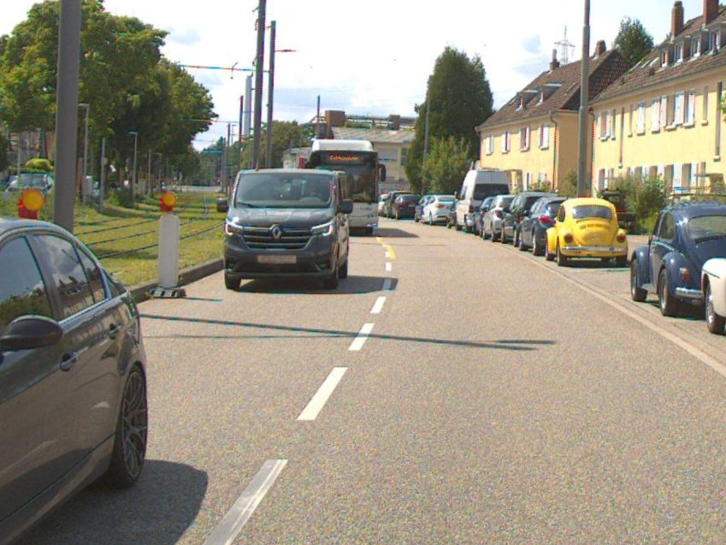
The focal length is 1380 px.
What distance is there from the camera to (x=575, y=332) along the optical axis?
15743mm

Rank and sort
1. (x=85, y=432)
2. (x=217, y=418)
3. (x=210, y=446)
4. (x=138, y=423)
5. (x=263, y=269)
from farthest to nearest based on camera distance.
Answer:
(x=263, y=269)
(x=217, y=418)
(x=210, y=446)
(x=138, y=423)
(x=85, y=432)

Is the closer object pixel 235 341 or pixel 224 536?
pixel 224 536

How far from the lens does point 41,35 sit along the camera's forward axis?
71.0 m

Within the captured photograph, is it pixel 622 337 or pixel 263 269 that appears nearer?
pixel 622 337

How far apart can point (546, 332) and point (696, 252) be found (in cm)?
304

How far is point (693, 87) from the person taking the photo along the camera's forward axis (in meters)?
55.1

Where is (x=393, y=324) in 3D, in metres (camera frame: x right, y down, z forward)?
(0.39, 0.61, 16.97)

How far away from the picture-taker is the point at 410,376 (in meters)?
12.1

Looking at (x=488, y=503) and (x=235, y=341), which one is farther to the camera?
(x=235, y=341)

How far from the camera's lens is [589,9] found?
51.5 m

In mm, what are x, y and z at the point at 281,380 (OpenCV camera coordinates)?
(-672, 865, 11955)

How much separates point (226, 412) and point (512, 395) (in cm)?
224

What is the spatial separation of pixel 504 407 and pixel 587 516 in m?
3.37

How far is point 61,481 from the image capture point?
6.32 meters

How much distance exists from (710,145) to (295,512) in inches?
1903

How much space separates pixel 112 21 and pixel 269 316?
185ft

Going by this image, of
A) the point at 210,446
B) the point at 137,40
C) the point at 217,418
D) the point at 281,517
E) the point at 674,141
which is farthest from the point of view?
the point at 137,40

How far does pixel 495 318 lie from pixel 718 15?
4998 centimetres

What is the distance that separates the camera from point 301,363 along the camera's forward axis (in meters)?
13.2

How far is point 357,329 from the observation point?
53.5 ft

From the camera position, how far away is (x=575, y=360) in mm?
13102

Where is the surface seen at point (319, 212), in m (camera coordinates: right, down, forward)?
(-0.72, -0.97, 23.52)
